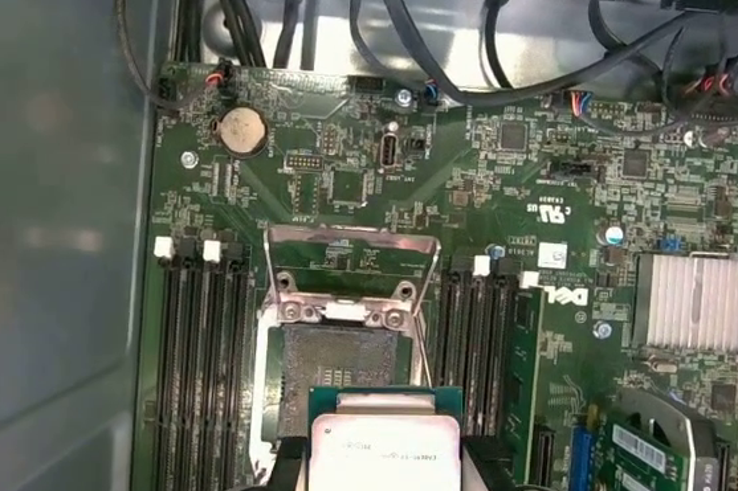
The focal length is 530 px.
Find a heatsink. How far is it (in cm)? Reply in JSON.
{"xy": [689, 301], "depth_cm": 23.4}
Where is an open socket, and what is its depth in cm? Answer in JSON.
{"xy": [337, 368], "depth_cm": 23.8}
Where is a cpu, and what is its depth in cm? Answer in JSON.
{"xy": [383, 475], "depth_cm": 15.0}
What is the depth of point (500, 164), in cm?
24.3
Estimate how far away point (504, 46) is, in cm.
25.5
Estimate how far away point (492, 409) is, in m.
0.243
